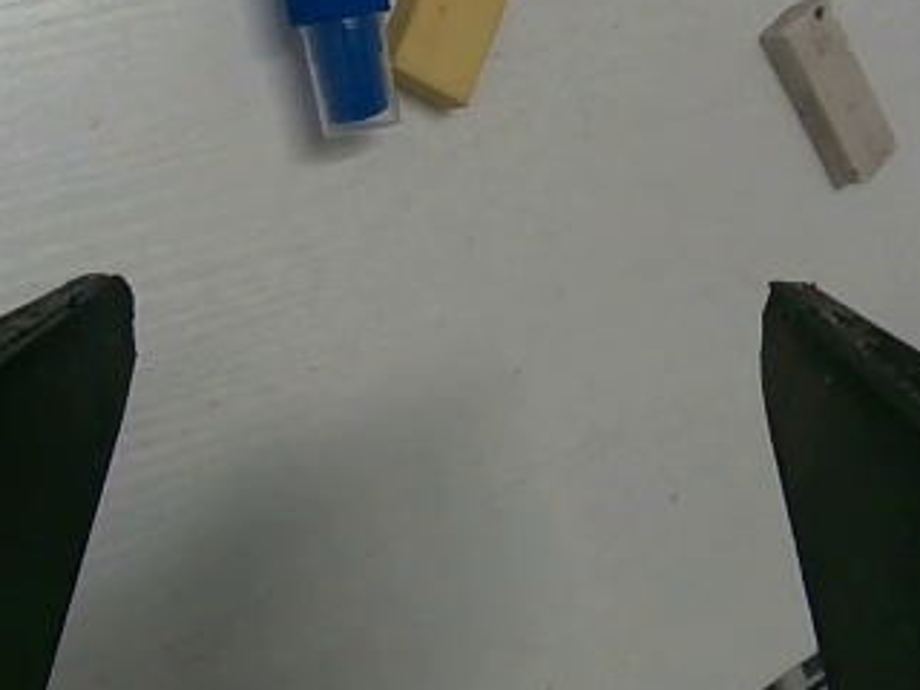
Check whether the tan rectangular eraser seen at (449,10) sits less than 20 cm away from the jaw tips. (Y/N)
Y

